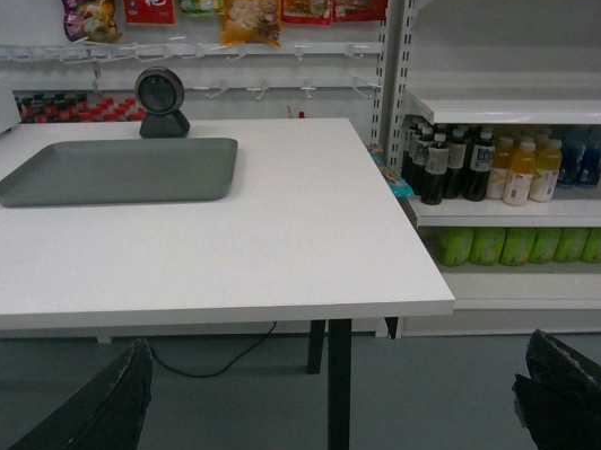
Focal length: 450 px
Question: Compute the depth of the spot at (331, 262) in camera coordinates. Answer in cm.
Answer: About 51.5 cm.

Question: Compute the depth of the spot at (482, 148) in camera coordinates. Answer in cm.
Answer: About 132.9 cm.

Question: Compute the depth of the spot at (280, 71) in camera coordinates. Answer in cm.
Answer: About 144.0 cm.

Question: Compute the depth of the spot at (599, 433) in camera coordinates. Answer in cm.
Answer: About 7.6 cm.

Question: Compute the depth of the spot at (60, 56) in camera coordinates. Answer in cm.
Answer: About 138.1 cm.

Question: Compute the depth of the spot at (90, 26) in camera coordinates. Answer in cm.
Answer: About 131.3 cm.

